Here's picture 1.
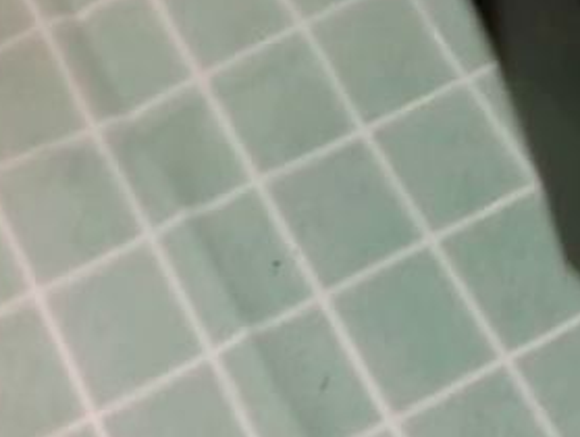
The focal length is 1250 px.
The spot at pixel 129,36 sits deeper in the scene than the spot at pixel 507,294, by 6.5 centimetres.
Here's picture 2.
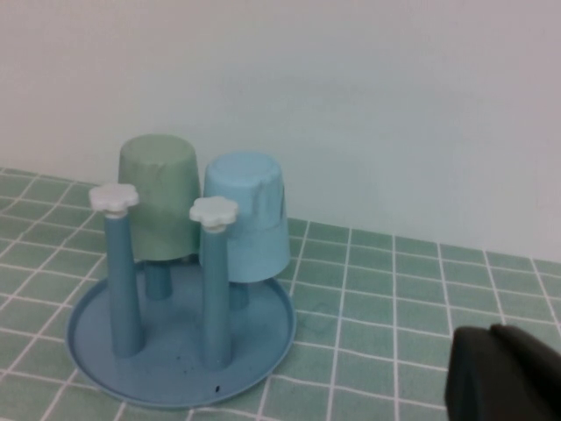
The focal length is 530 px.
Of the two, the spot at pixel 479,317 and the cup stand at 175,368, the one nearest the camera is the cup stand at 175,368.
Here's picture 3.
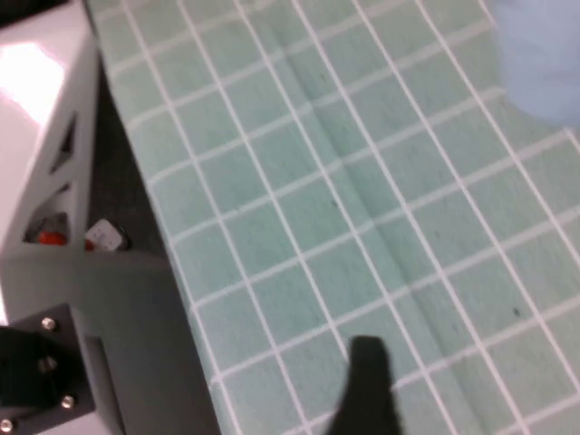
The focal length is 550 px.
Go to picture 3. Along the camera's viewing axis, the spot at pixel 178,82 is 38.9 centimetres out.
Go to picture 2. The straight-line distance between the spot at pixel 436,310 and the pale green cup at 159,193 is 22.4 centimetres.
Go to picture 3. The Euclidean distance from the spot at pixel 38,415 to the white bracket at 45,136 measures 20.0 centimetres.
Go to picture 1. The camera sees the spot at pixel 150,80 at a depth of 41.7 centimetres.
